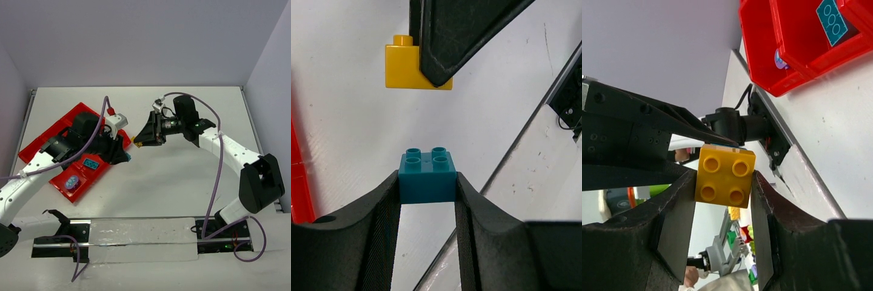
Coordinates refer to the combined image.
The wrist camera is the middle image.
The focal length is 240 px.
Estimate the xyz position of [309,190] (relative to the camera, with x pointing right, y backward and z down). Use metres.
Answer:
(-0.155, -0.289, 0.055)

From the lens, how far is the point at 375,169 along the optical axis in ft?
1.128

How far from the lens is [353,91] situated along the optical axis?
335 mm

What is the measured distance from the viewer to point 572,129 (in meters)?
0.459

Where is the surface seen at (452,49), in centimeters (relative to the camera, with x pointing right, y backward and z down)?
(0.6, -9.8, -4.0)

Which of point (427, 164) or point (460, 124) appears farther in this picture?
point (460, 124)

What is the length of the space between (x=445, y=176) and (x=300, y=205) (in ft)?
0.754

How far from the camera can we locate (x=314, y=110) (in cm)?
31.9

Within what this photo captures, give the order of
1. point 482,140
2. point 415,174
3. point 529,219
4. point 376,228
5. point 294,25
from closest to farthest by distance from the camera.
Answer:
point 376,228, point 415,174, point 294,25, point 482,140, point 529,219

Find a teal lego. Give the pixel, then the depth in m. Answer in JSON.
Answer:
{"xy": [427, 176], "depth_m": 0.125}

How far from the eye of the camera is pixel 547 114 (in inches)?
17.17

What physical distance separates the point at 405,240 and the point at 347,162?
145mm

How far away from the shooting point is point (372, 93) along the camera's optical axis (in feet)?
1.125

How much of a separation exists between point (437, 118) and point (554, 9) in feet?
1.052

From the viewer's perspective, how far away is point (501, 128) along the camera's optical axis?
41.1 cm

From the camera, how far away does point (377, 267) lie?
0.284 ft

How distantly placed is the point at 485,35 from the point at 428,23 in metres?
0.024

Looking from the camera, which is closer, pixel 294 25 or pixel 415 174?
pixel 415 174
